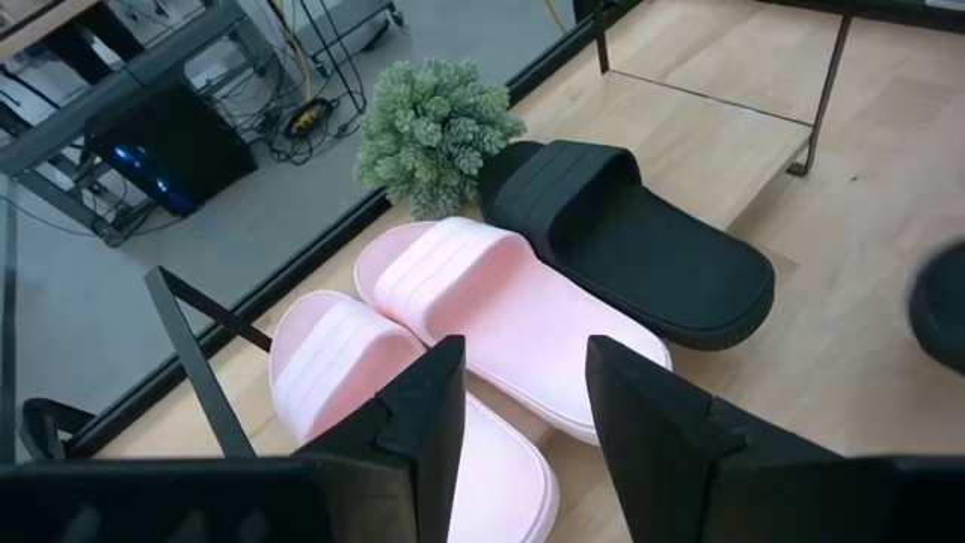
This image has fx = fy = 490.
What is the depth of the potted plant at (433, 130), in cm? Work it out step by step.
Actual size ≈ 13.5 cm
Edge pixels: (387, 197), (477, 68)
Size in pixels = √((477 − 387)² + (197 − 68)²) = 157 px
Distance from the camera = focal length × actual size / size in pixels = 490 × 13.5 / 157 = 42.1 cm
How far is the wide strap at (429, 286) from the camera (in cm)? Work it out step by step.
Actual size ≈ 9.1 cm
Edge pixels: (397, 320), (487, 225)
Size in pixels = √((487 − 397)² + (320 − 225)²) = 131 px
Distance from the camera = focal length × actual size / size in pixels = 490 × 9.1 / 131 = 34.0 cm
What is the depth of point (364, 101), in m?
2.448
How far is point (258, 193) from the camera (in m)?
2.278
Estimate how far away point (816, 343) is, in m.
0.318
